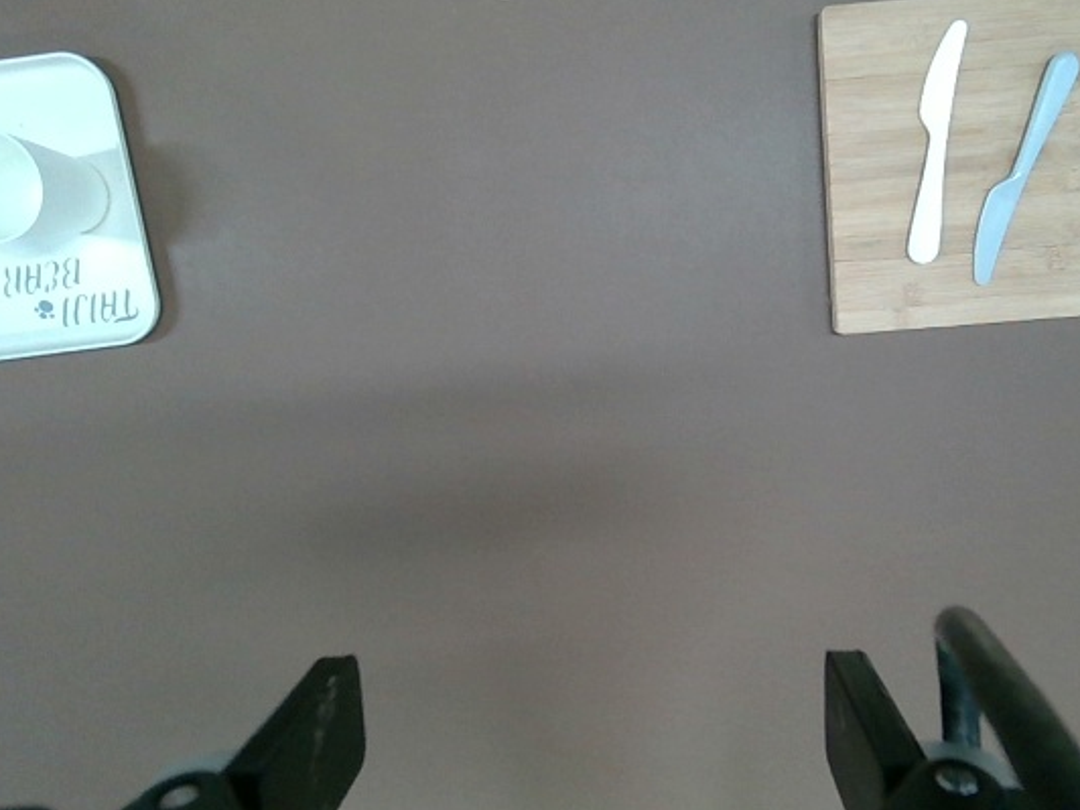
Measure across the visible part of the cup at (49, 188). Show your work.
Actual size ≈ 6.4 cm
Opposite edges: (49, 149), (49, 238)
Size in the image = 238 − 149 = 89 px
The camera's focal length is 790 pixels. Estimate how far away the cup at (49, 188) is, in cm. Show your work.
Distance from the camera = focal length × actual size ÷ size in the image = 790 × 6.4 ÷ 89 = 56.8 cm
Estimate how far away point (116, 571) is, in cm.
64.8
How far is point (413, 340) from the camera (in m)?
0.61
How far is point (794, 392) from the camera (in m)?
0.61
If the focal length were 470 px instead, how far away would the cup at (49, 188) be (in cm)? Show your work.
Distance from the camera = focal length × actual size ÷ size in the image = 470 × 6.4 ÷ 89 = 33.8 cm
